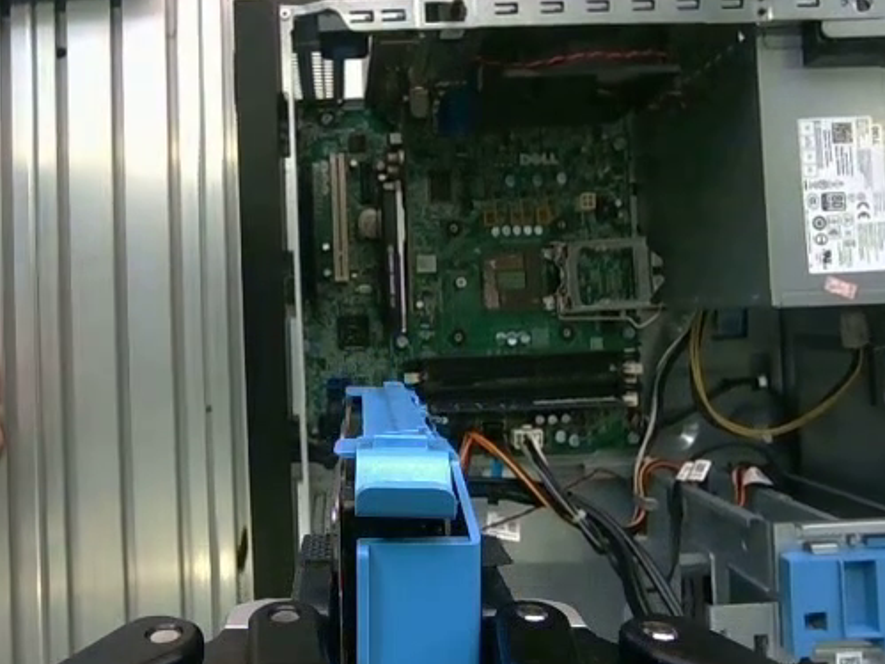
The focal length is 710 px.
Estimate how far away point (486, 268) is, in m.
0.482
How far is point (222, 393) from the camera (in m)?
0.496
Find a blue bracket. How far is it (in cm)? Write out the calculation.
Position in the image: (415, 583)
Opposite edges: (356, 546), (480, 535)
Size in the image = √((480 - 356)² + (546 - 535)²) = 124 px
True size ≈ 2.1 cm
Depth = focal length × true size / size in the image = 710 × 2.1 / 124 = 12.0 cm
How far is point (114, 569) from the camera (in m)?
0.491
